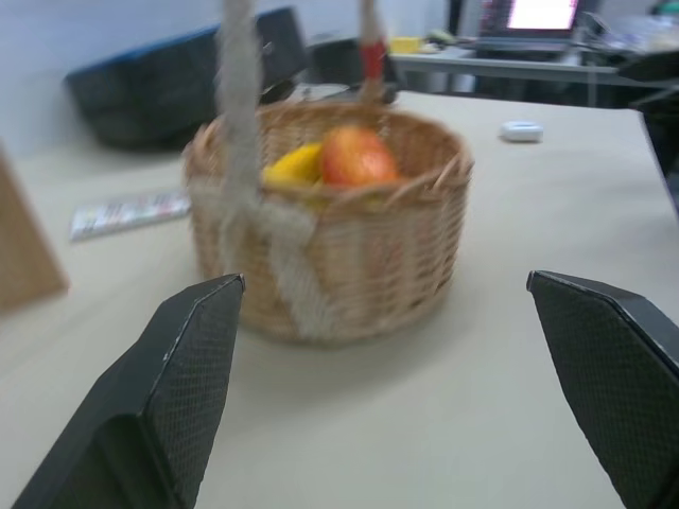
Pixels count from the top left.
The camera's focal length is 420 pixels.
> What's the distance between the surface at <395, 279> and the surface at <306, 110>? Tell me briefly.
204 mm
> So how far away from us is the surface at <306, 110> in this picture? Answer in a sentence.
I'd say 373 mm.
> Camera distance of the surface at <230, 164>? Tell me briefly.
192 mm from the camera.
> I'd like to know the distance between the surface at <661, 354> and the surface at <193, 223>. Tell me briefly.
236 mm
> What distance is there between the surface at <98, 213> and the surface at <230, 164>? Answer in a sentence.
That's roughly 288 mm.
> What's the distance to the surface at <98, 213> from the camera position? Answer in a sentence.
I'd estimate 411 mm.
> From this vantage point, how far off is the surface at <193, 223>? Answer in a sentence.
Its depth is about 252 mm.
